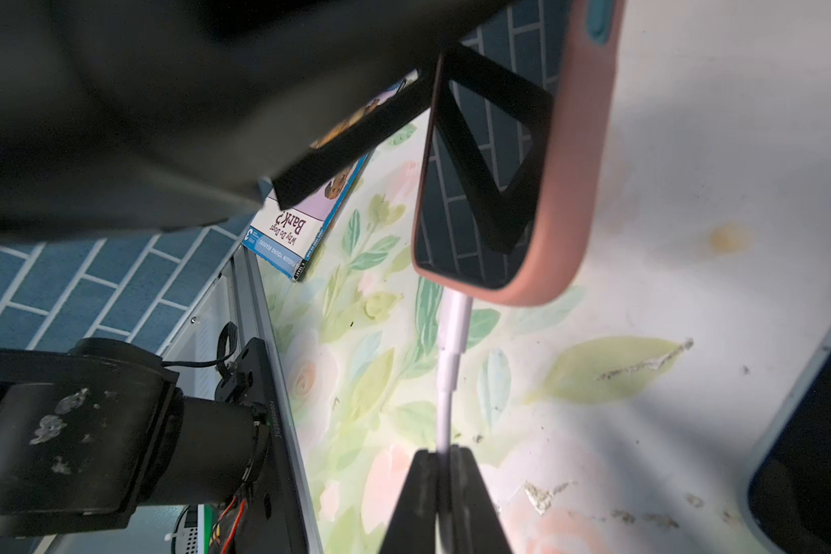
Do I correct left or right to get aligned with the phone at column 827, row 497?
right
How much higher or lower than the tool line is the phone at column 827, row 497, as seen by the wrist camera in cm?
down: 0.5 centimeters
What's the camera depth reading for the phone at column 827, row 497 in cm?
9.2 centimeters
